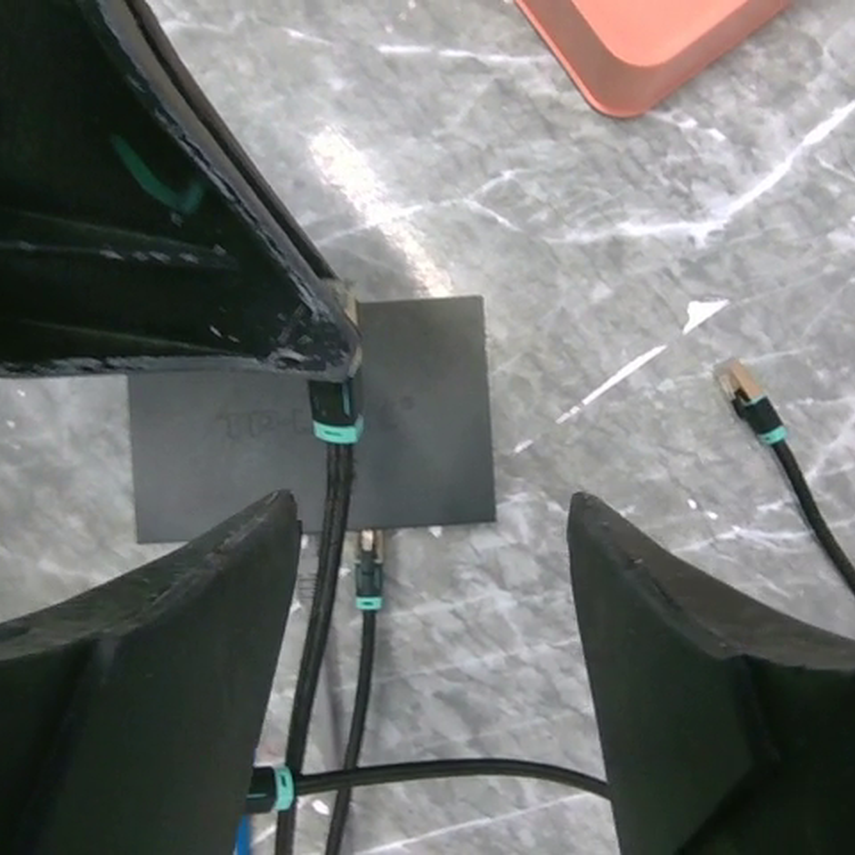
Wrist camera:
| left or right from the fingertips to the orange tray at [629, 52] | right |
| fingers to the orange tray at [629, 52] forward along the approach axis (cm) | 23 |
